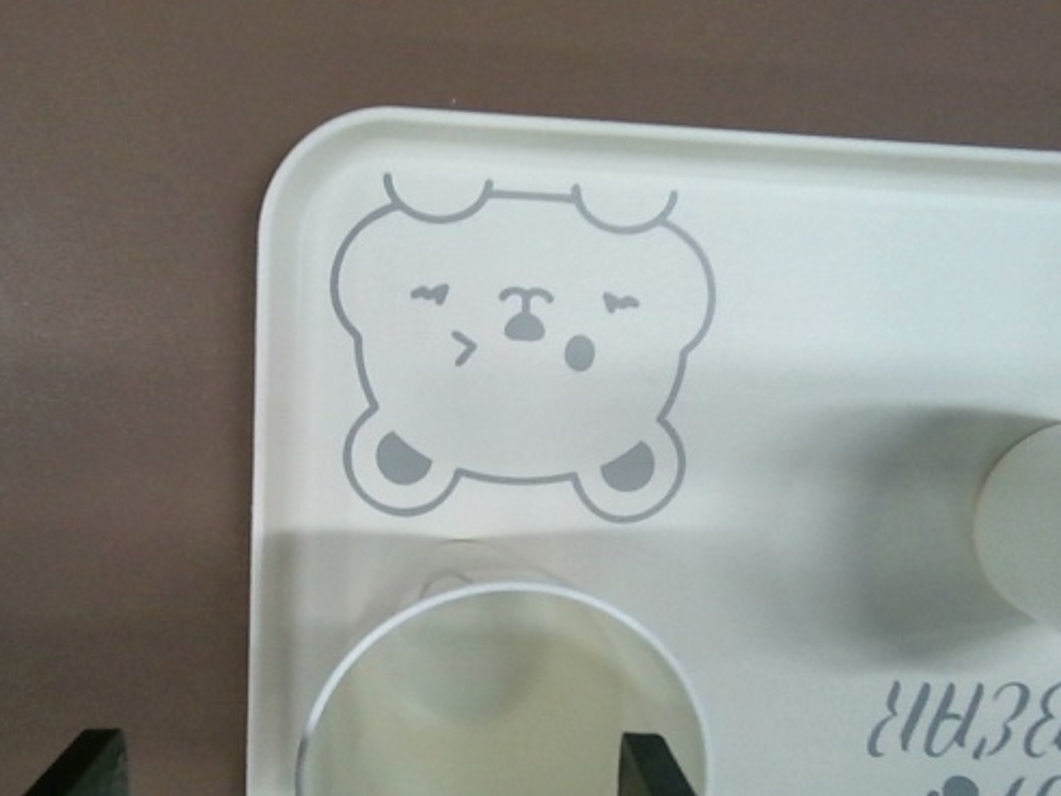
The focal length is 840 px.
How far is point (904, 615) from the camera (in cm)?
24.0
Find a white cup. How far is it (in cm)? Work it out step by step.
Location: (1044, 501)
Opposite edges: (1041, 430), (1041, 620)
Span in the image = 620 - 430 = 190 px
True span ≈ 5.2 cm
Depth = focal length · true span / span in the image = 840 · 5.2 / 190 = 23.0 cm
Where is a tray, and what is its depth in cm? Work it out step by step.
Location: (723, 376)
Opposite edges: (256, 519), (972, 521)
Span in the image = √((972 - 256)² + (521 - 519)²) = 716 px
True span ≈ 20.3 cm
Depth = focal length · true span / span in the image = 840 · 20.3 / 716 = 23.8 cm
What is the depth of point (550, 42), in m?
0.22
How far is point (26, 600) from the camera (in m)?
0.23
